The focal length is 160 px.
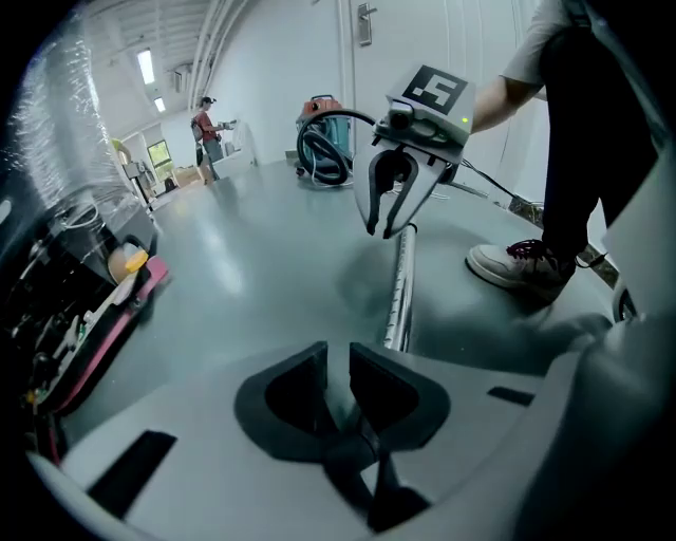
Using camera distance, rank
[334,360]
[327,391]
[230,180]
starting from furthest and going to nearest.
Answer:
[230,180]
[334,360]
[327,391]

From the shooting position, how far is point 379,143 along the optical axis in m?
0.150

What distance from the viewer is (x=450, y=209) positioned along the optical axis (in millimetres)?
518

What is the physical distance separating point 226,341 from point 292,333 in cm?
11.1

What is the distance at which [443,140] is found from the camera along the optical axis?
11.6 cm

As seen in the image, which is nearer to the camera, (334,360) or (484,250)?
(334,360)

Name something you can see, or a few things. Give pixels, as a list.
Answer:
- wand (399, 296)

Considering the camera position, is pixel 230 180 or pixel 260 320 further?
pixel 230 180

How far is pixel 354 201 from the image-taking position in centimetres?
56.5

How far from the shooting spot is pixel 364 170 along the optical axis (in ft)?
0.523

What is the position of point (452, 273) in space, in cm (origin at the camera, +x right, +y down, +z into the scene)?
(24.5, 1.2, 29.8)

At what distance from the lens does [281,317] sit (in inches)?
9.62

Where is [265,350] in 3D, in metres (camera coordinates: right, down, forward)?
(-0.105, 0.121, 0.205)

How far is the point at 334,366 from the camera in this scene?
190mm

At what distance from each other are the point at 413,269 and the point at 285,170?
4.054ft

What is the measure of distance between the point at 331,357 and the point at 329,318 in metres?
0.061

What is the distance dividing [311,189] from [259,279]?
1.804ft

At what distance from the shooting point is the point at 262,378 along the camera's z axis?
5.7 centimetres
